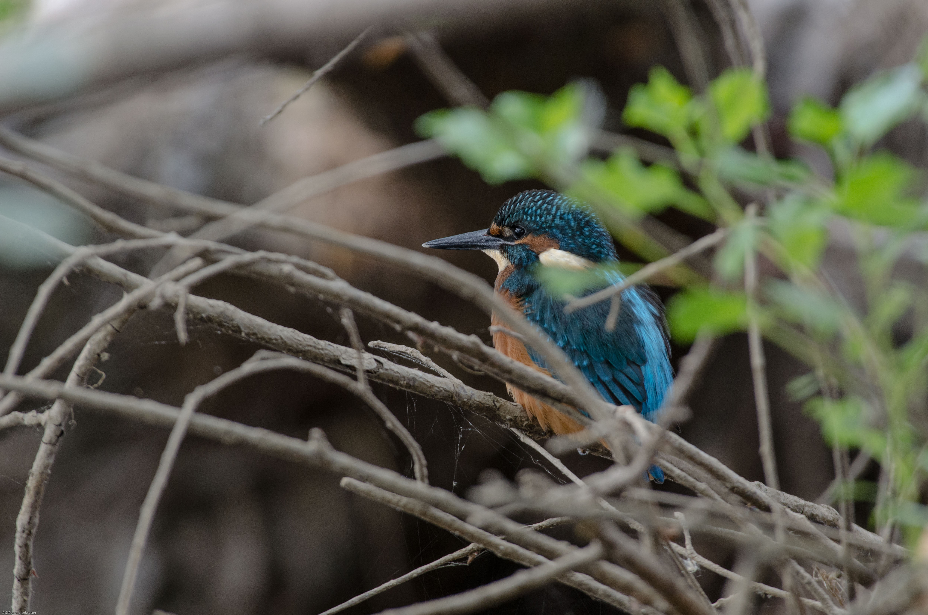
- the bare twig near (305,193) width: 0.8cm
